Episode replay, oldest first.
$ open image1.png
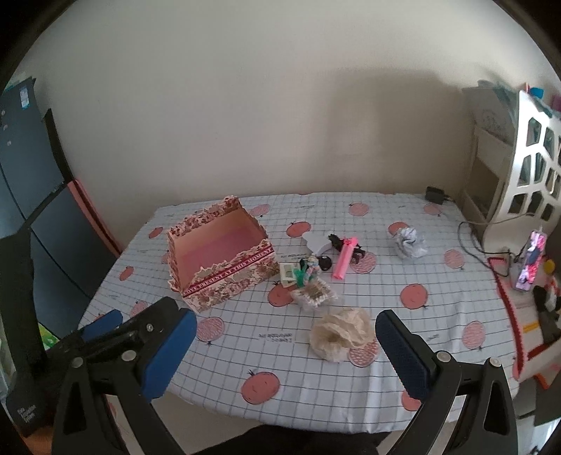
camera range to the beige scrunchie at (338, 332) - 33.2 centimetres
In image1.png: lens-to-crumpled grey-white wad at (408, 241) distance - 45.3 centimetres
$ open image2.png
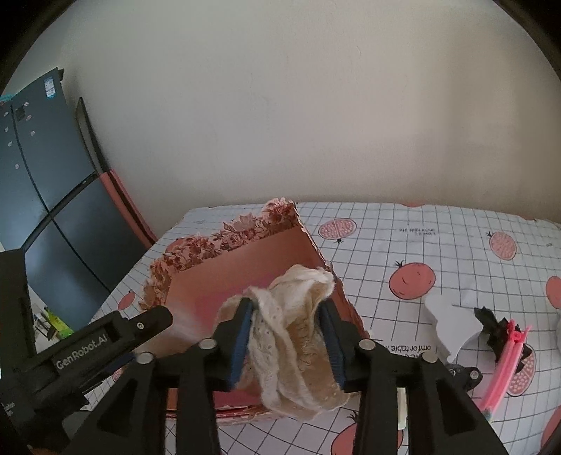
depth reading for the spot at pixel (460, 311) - 17.6 centimetres
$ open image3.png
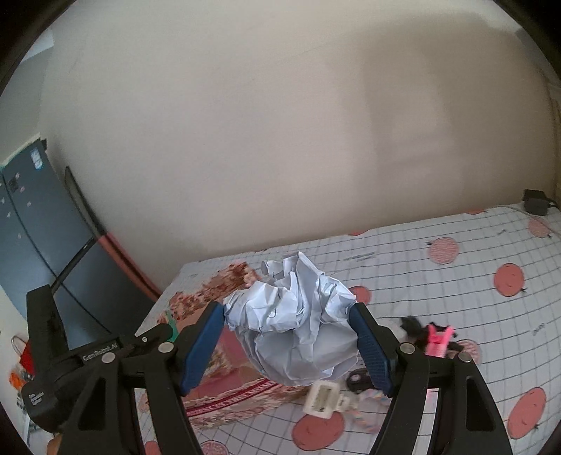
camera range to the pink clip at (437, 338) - 18.7 centimetres
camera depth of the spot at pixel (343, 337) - 9.3 centimetres
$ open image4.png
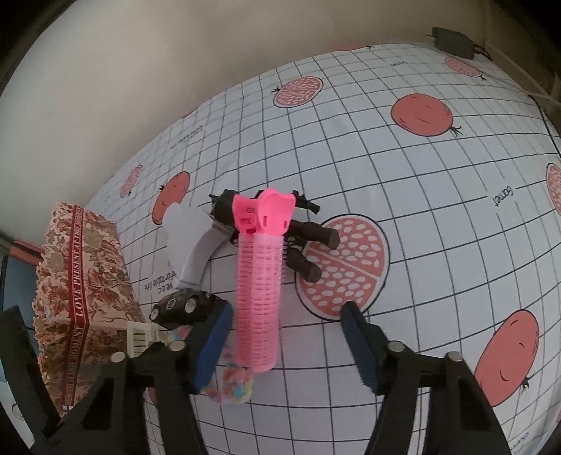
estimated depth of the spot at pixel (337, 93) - 18.6 centimetres
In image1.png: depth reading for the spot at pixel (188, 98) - 59.5 centimetres
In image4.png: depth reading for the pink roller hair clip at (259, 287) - 11.2 centimetres
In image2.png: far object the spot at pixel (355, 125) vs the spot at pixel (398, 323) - the spot at pixel (355, 125)
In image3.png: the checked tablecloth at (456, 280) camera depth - 26.5 centimetres
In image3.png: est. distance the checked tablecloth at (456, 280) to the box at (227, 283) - 41.5 centimetres
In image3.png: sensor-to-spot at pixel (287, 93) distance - 37.8 centimetres
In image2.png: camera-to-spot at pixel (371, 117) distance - 34.9 centimetres
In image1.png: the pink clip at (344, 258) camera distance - 46.8 centimetres
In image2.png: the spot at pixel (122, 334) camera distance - 8.8 centimetres
